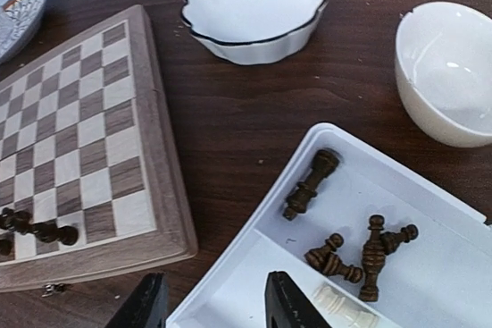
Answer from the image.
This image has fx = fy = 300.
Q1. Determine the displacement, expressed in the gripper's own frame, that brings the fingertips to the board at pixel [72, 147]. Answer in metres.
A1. left 0.132m, then down 0.038m, then forward 0.171m

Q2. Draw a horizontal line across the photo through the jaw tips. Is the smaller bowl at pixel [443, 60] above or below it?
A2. above

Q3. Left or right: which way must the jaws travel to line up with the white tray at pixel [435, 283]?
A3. right

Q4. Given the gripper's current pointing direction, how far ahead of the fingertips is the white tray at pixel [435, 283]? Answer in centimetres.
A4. approximately 3.1cm

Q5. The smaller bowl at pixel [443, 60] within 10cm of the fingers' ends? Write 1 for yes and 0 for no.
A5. 0

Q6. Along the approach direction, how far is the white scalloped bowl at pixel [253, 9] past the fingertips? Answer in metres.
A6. approximately 0.268m

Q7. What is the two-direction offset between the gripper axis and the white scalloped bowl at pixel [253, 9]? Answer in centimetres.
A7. right 4.3cm, then up 7.8cm

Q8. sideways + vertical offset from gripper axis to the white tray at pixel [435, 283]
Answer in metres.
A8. right 0.152m, then down 0.072m

